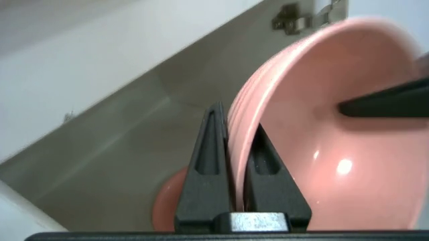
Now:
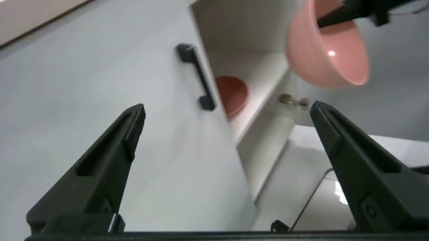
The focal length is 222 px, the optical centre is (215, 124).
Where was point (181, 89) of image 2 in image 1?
out of view
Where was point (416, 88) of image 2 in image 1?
out of view
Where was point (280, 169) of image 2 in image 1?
out of view
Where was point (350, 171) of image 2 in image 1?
on the gripper
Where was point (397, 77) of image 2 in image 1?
out of view
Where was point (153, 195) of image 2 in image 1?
out of view
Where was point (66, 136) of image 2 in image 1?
out of view
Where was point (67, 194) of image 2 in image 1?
on the gripper
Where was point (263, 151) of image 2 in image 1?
out of view
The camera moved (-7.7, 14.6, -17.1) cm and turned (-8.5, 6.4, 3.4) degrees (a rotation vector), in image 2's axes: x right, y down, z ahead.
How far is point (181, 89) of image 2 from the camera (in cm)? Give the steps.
In image 1: out of view, so can't triangulate
Depth ≈ 25.3 cm
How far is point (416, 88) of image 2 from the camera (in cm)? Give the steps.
In image 1: out of view, so can't triangulate
Depth ≈ 55.6 cm
